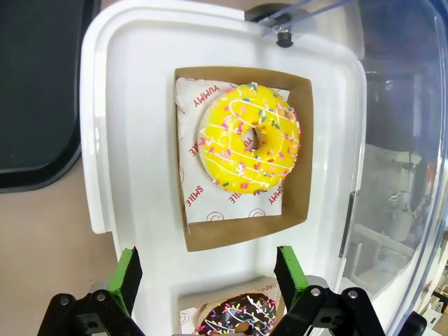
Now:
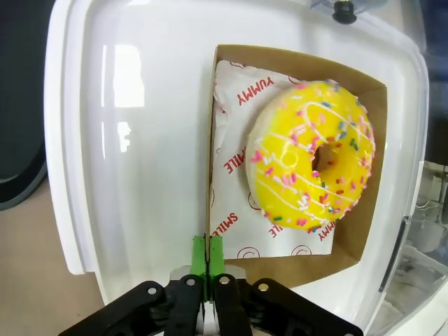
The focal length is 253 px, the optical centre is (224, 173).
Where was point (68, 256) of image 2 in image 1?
[93, 219]
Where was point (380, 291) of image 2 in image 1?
[340, 257]
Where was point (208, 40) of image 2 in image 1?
[190, 63]
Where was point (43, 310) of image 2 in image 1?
[61, 278]
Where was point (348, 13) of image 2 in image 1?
[287, 41]
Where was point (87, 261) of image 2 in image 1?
[107, 223]
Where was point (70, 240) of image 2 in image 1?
[96, 205]
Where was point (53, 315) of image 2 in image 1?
[69, 282]
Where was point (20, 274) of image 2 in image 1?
[44, 246]
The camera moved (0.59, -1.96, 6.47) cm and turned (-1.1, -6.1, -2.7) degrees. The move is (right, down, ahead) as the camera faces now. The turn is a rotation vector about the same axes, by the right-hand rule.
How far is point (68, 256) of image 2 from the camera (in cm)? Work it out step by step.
Same point in image 1: (93, 219)
Lens distortion: too large to triangulate
Depth by eye: about 11.7 cm
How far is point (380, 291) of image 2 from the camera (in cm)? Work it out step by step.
Same point in image 1: (340, 257)
Lens distortion: too large to triangulate
Depth by eye: about 24.0 cm
